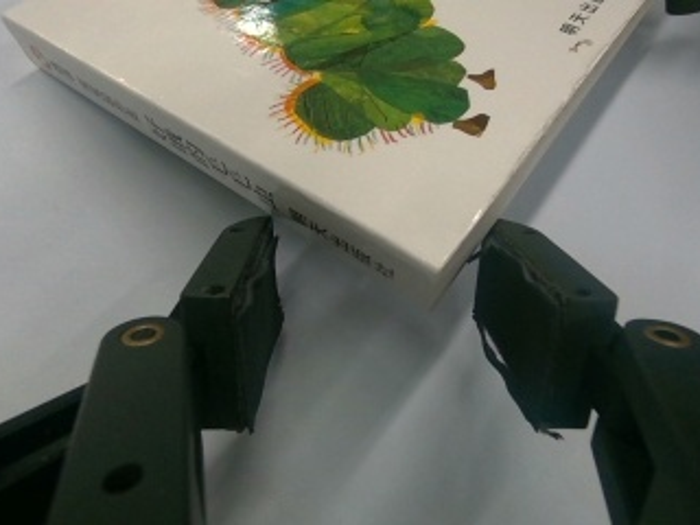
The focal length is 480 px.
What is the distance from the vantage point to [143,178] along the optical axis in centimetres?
12.1

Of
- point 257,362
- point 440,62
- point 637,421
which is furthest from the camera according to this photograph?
point 440,62

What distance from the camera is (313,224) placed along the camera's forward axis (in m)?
0.093

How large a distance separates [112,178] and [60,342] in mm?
43

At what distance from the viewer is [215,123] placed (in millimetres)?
94

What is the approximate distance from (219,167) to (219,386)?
0.048 metres

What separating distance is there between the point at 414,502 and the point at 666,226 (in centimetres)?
10.8

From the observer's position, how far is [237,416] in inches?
2.99

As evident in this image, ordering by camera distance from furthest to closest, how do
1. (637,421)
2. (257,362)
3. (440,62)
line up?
(440,62) → (257,362) → (637,421)

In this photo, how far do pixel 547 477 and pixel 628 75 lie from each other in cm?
13.7

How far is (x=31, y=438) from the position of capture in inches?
2.38

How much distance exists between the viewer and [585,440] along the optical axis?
0.110 metres

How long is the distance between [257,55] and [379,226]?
51mm

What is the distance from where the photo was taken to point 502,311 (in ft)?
0.277

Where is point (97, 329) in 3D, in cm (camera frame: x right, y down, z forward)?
(-5.6, 1.5, 10.4)

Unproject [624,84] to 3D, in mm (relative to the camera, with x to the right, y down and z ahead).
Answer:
(94, -61, 161)

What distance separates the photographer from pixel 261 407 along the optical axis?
0.337ft

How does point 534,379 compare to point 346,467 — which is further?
point 346,467

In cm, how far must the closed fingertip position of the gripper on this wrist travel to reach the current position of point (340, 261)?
1.5

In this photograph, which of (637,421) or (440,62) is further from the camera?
(440,62)

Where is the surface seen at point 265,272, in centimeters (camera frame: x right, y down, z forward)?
(-1.5, 0.2, 8.5)

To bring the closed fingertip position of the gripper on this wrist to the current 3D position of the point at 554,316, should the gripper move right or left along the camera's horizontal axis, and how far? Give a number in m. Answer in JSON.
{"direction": "right", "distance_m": 0.020}

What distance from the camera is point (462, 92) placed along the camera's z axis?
9.9 centimetres

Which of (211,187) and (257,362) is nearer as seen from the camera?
(257,362)

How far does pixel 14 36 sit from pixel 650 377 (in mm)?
163

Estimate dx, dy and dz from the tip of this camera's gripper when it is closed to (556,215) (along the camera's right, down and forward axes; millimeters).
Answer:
(49, -20, 22)

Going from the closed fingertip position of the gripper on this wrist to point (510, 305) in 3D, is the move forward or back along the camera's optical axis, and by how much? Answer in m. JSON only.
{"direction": "back", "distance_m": 0.031}
